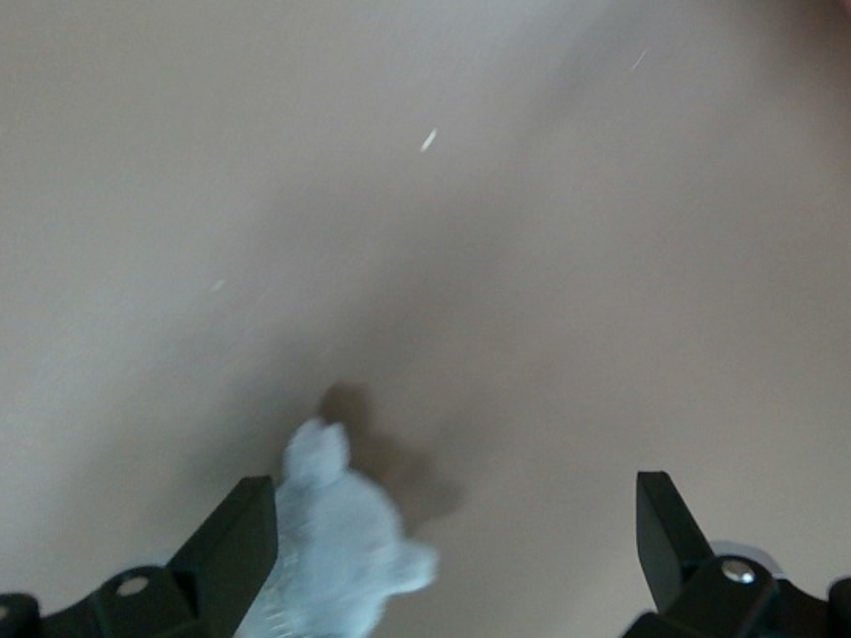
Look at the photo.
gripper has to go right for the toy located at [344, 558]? no
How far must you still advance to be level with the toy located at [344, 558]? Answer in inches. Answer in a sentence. The axial distance from the jaws to the toy located at [344, 558] is 5.7 inches.
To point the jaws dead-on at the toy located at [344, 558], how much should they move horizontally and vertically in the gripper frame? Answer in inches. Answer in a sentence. The sideways and vertical offset from the gripper's axis to the toy located at [344, 558] is 2.7 inches to the left and 4.5 inches down.
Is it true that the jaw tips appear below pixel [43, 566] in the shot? No.
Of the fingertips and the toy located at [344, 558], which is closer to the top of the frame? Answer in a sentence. The fingertips are closer to the top edge than the toy located at [344, 558].
